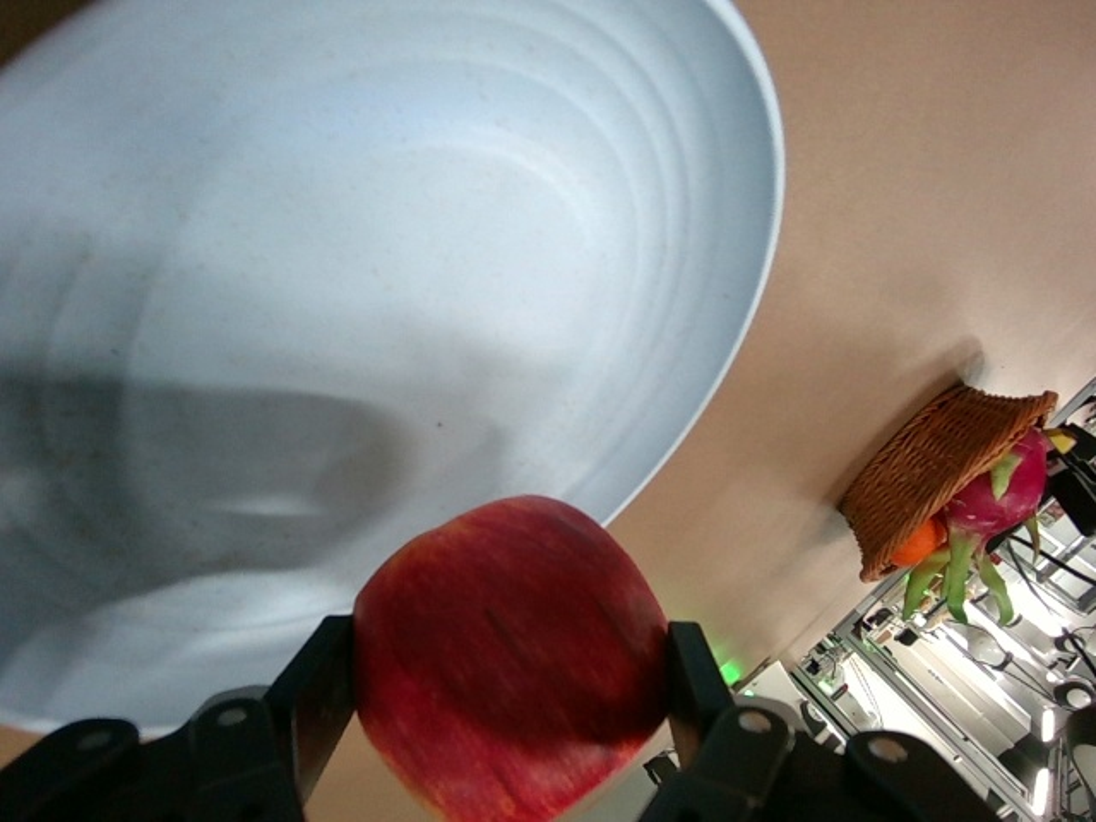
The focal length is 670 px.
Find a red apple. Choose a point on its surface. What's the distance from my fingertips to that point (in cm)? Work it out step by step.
Where the fingertips would meet: pixel (511, 669), depth ≈ 16.4 cm
Red apple: pixel (511, 625), depth ≈ 12.0 cm
Ahead = object depth - fingertip depth = 12.0 - 16.4 = -4.4 cm
Right of the fingertips ≈ 0.3 cm
Down from the fingertips ≈ -2.5 cm
Total distance = √(ahead² + right² + down²) = √((-4.4)² + 0.3² + (-2.5)²) = 5.1 cm
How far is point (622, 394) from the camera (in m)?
0.22
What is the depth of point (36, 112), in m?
0.07
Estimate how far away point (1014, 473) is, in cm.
60.1
